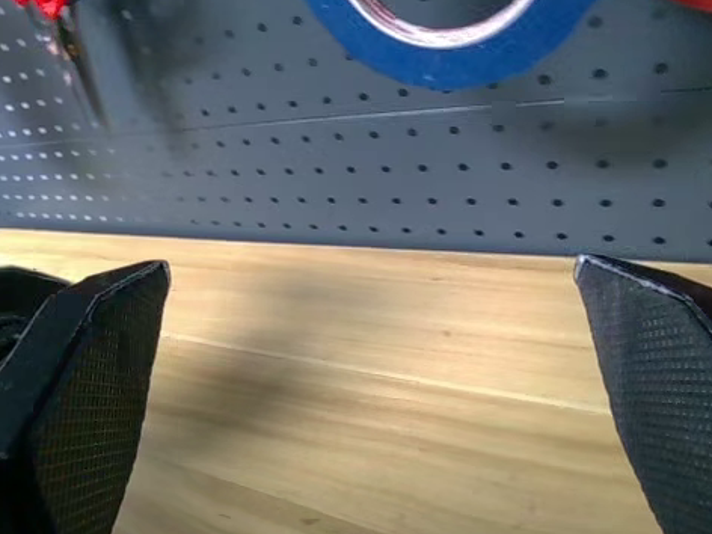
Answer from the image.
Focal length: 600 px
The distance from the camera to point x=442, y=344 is 13.1 inches.
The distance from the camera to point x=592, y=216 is 13.9 inches.
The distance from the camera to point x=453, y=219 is 15.5 inches.
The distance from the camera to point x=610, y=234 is 14.0 inches.
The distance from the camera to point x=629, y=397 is 3.5 inches.
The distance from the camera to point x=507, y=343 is 12.6 inches.
